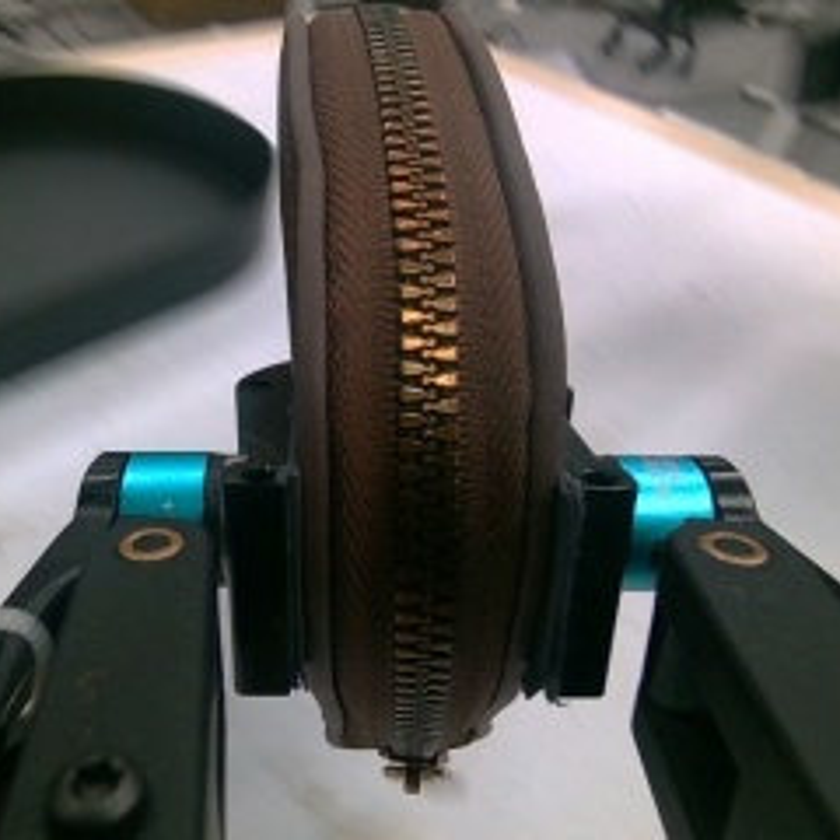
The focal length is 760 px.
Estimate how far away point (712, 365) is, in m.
0.310
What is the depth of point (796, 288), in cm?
37.5
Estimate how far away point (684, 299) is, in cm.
34.7
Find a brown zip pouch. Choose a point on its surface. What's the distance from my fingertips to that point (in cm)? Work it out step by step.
Where the fingertips would meet: pixel (394, 470), depth ≈ 11.4 cm
Brown zip pouch: pixel (425, 299), depth ≈ 7.8 cm
Ahead = object depth − fingertip depth = 7.8 − 11.4 = -3.6 cm
Right of the fingertips ≈ 0.0 cm
Down from the fingertips ≈ -2.0 cm
Straight-line distance = √(ahead² + right² + down²) = √((-3.6)² + 0.0² + (-2.0)²) = 4.1 cm
